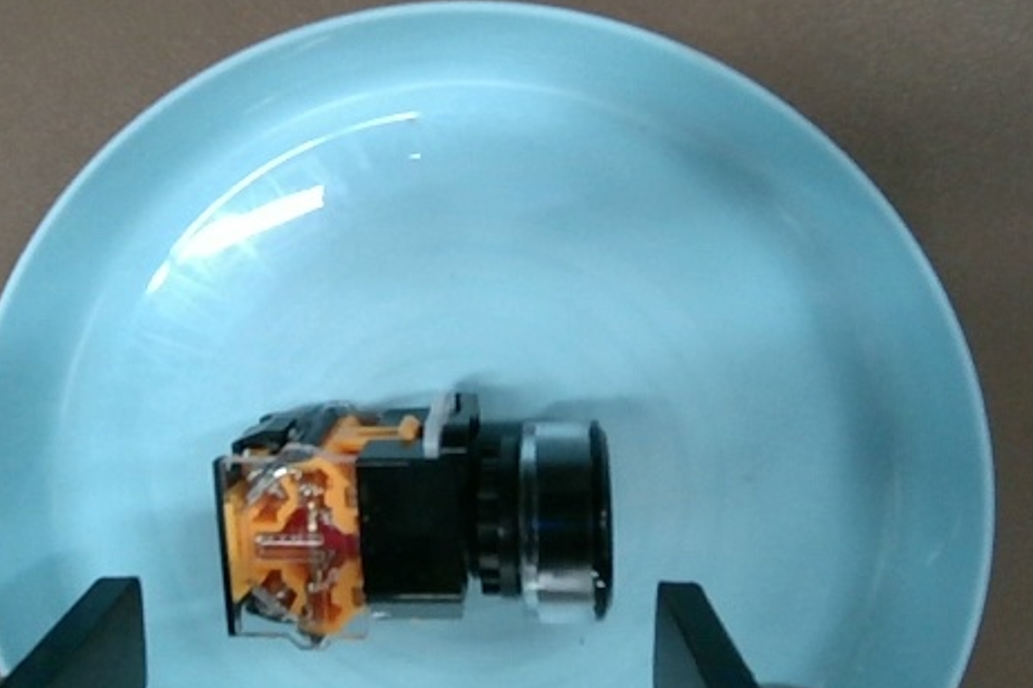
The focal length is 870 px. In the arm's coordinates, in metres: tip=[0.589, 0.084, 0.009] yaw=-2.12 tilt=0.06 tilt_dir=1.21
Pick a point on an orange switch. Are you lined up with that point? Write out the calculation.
Orange switch: at (403, 528)
Where the gripper would land: (406, 605)
Offset right in the picture: about 0.004 m
Offset up in the picture: about 0.027 m
Picture right, in the arm's axes = (cos(yaw), sin(yaw)) = (cos(-2.12), sin(-2.12)) = (-0.522, -0.853)
Picture up, in the arm's axes = (-sin(yaw), cos(yaw)) = (0.853, -0.522)
Move = offset right * picture right + offset up * picture up = 0.004 * (-0.522, -0.853) + 0.027 * (0.853, -0.522) = (0.021, -0.018) m
Target = tip + move = (0.589, 0.084) + (0.021, -0.018) = (0.610, 0.066) m
Distance to move = sqrt(0.021^2 + (-0.018)^2) = 0.028 m
Lined up (within 0.02 m)? 0.028 >= 0.02, so no
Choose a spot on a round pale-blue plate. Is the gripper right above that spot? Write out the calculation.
Round pale-blue plate: at (761, 293)
Where the gripper would land: (406, 605)
Offset right in the picture: about 0.067 m
Offset up in the picture: about 0.062 m
Picture right, in the arm's axes = (cos(yaw), sin(yaw)) = (cos(-2.12), sin(-2.12)) = (-0.522, -0.853)
Picture up, in the arm's axes = (-sin(yaw), cos(yaw)) = (0.853, -0.522)
Move = offset right * picture right + offset up * picture up = 0.067 * (-0.522, -0.853) + 0.062 * (0.853, -0.522) = (0.018, -0.090) m
Target = tip + move = (0.589, 0.084) + (0.018, -0.090) = (0.607, -0.006) m
Distance to move = sqrt(0.018^2 + (-0.090)^2) = 0.092 m
Lined up (within 0.02 m)? 0.092 >= 0.02, so no
